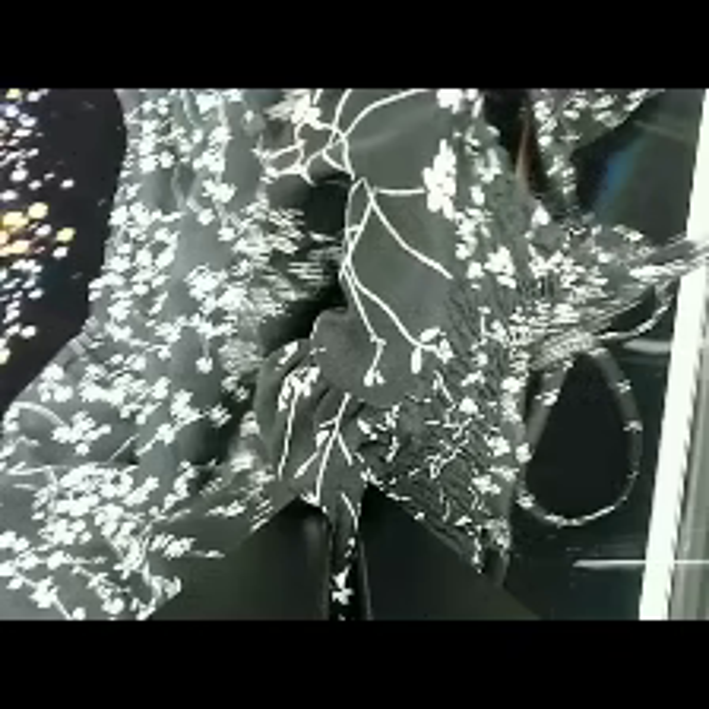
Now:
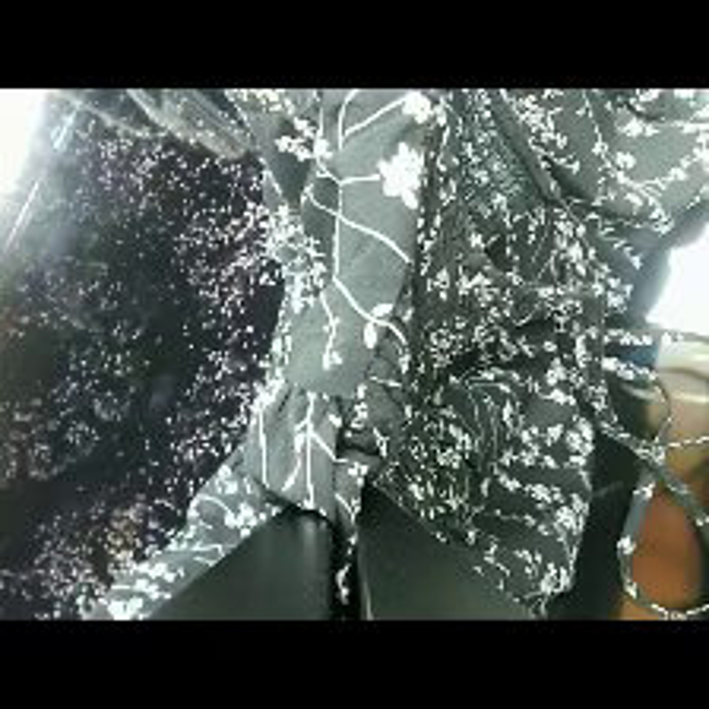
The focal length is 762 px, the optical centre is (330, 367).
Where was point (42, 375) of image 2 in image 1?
out of view
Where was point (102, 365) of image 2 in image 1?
out of view
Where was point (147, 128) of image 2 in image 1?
out of view
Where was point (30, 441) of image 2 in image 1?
out of view
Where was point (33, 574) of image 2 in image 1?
out of view
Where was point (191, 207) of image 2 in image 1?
out of view
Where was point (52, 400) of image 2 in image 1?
out of view
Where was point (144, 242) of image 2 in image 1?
out of view
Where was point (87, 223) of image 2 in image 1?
out of view
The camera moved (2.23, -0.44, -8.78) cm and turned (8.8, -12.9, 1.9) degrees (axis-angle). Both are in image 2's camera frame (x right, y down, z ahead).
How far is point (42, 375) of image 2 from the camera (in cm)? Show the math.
Match in image 1: out of view, so can't triangulate
Depth by eye ≈ 53.2 cm
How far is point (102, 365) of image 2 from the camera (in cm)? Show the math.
Match in image 1: out of view, so can't triangulate
Depth by eye ≈ 52.2 cm
